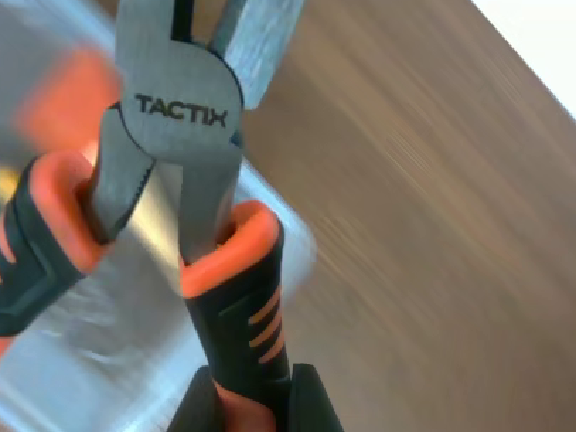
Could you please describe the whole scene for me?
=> A pair of metal pliers marked TACTIX, with black and orange handles, is held up close to the camera by a dark gripper. Behind it is a blurry, pale, see-through container with some orange and yellow shapes in it. The container rests on a brown surface that looks like wood, and there is a white area in the upper right corner.
Tell me the distance from the camera to the surface at column 563, row 363. Give it in centimetres. Just the number.
=> 41.4
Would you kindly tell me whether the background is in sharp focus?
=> No, it is quite blurry.
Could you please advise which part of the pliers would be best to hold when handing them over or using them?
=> The padded handles, away from the jaws.
